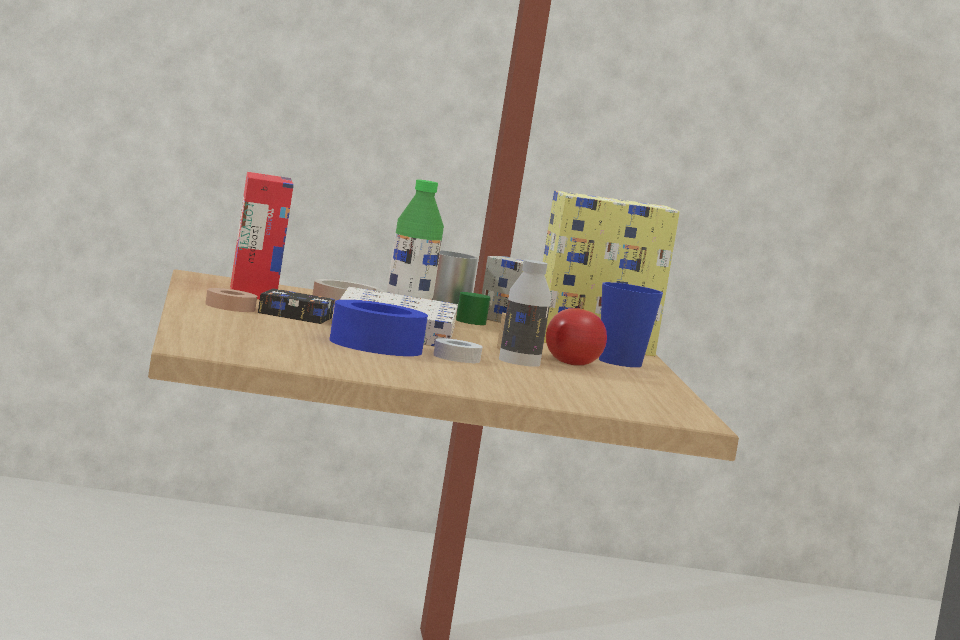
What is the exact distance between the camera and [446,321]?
3306mm

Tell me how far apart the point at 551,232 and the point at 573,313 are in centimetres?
24.0

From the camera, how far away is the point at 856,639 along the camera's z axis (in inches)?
226.58

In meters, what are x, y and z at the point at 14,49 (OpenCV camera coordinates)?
(-1.050, -0.610, 5.903)

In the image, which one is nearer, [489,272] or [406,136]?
[489,272]

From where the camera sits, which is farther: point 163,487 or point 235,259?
point 163,487

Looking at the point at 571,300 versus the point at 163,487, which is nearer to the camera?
the point at 571,300

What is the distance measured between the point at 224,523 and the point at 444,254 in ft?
7.746

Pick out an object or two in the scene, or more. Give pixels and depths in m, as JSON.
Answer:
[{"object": "bottle", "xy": [417, 245], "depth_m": 3.503}]

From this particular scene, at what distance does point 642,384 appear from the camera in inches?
128.48

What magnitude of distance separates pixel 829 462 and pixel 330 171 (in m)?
1.375

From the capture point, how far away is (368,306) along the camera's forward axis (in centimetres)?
325.0

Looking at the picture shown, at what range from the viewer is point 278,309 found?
10.991ft

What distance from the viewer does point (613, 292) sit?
133.34 inches

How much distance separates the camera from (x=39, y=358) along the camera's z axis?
19.705 ft

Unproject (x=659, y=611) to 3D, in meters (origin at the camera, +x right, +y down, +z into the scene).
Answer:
(0.392, 0.637, 5.722)

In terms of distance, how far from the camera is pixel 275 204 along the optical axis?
347.0cm

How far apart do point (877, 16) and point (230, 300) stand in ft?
10.169
